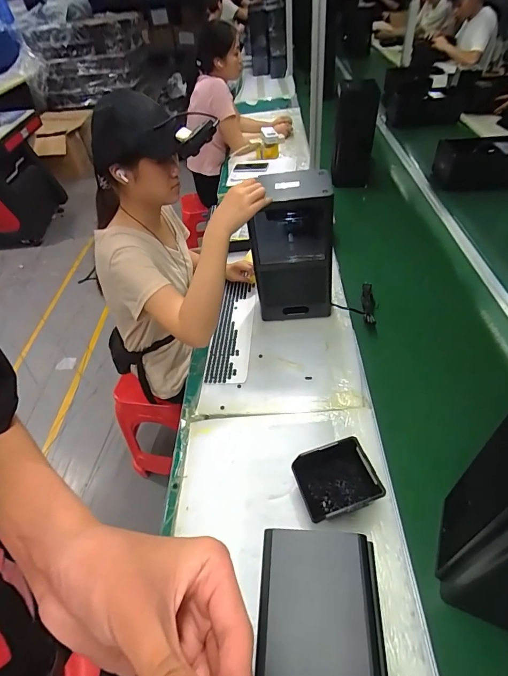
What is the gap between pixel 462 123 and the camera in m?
2.101

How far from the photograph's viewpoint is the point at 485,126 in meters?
2.079

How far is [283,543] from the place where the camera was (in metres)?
0.493

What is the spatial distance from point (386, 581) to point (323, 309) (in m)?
0.623

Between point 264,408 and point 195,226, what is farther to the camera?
point 195,226

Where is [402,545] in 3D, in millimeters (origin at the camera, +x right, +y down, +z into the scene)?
(249, 348, 632)

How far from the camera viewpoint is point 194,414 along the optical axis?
34.69 inches

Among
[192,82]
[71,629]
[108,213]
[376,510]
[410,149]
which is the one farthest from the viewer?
[410,149]

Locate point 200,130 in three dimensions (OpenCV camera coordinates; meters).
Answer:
(-0.114, -0.445, 0.806)

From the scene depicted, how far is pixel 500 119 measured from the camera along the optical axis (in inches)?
77.18

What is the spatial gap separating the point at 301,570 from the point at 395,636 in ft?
0.712

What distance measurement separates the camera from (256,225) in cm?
91.3

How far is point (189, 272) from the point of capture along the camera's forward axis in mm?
1086

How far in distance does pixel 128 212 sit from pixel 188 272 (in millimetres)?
241

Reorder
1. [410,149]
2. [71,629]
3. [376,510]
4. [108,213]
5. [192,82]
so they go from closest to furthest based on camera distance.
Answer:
[71,629] < [376,510] < [108,213] < [192,82] < [410,149]

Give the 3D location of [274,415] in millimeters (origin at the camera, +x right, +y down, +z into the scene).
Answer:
(45, 175, 849)

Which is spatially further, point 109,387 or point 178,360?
point 109,387

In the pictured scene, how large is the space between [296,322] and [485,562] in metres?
0.684

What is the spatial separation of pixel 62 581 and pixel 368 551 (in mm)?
415

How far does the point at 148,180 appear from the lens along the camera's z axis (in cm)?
82.6

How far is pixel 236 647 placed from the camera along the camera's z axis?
0.562 ft

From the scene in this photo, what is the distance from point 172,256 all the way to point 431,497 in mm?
962

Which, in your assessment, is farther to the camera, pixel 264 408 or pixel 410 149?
pixel 410 149
